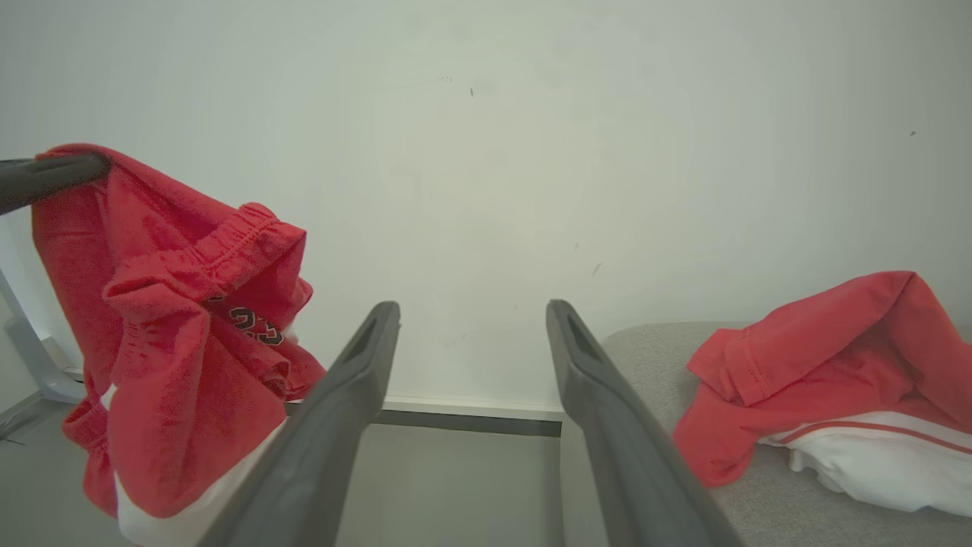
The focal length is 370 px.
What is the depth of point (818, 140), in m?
0.44
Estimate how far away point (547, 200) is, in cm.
51.8
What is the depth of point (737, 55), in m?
0.41
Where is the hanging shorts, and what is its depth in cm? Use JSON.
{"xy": [166, 327], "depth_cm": 15.8}
